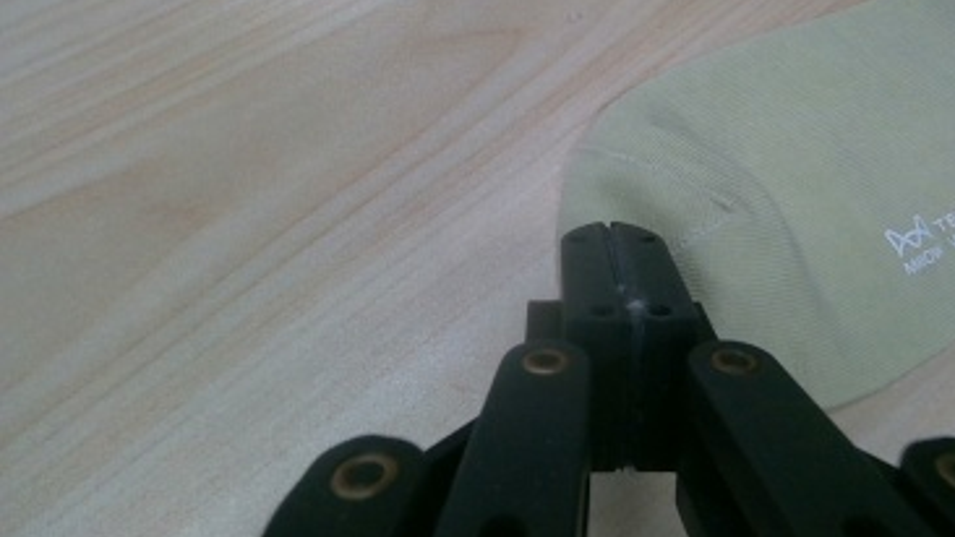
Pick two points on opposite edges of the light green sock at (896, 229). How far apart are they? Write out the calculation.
Real size ≈ 8.3 cm
Opposite edges: (804, 23), (947, 342)
Size in the image = √((947 − 804)² + (342 − 23)²) = 350 px
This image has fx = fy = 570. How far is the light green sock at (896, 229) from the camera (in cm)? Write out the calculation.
Depth = focal length × real size ÷ size in the image = 570 × 8.3 ÷ 350 = 13.5 cm
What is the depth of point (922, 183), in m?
0.130
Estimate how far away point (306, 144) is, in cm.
12.3
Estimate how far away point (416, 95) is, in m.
0.129
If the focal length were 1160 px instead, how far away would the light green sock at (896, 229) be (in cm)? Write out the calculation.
Depth = focal length × real size ÷ size in the image = 1160 × 8.3 ÷ 350 = 27.5 cm
